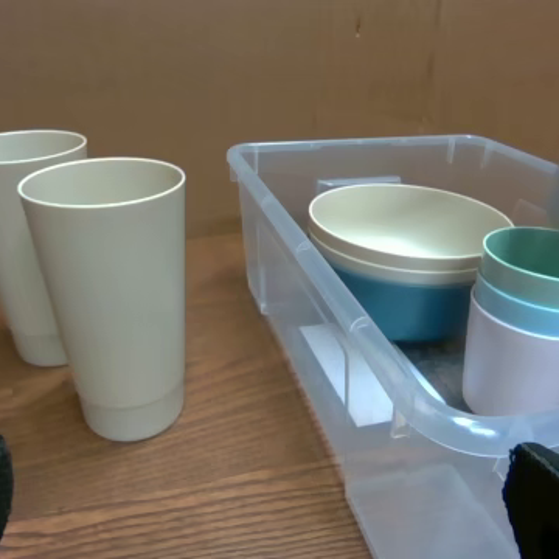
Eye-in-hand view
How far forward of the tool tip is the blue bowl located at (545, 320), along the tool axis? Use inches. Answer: approximately 6.6 inches
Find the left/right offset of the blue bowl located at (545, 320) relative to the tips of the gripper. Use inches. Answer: 6.2 inches right
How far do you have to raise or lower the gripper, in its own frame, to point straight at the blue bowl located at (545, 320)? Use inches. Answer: 2.7 inches down
